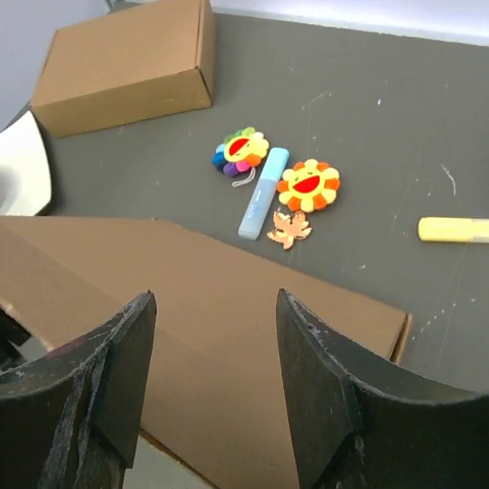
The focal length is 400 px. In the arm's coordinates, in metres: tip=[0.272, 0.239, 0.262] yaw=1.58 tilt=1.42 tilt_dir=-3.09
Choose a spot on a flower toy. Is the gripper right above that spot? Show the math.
Flower toy: pixel (309, 187)
Where the gripper would land: (295, 409)
Error right in the image ≈ 0.039 m
Error up in the image ≈ 0.219 m
Image right, in the arm's axes = (cos(yaw), sin(yaw)) = (cos(1.58), sin(1.58)) = (-0.009, 1.000)
Image up, in the arm's axes = (-sin(yaw), cos(yaw)) = (-1.000, -0.009)
Move = error right × image right + error up × image up = 0.039 × (-0.009, 1.000) + 0.219 × (-1.000, -0.009) = (-0.219, 0.037) m
New position = tip + move = (0.272, 0.239) + (-0.219, 0.037) = (0.053, 0.276) m
Length of the move = √((-0.219)² + 0.037²) = 0.222 m
Lined up (within 0.02 m)? 0.222 ≥ 0.02, so no
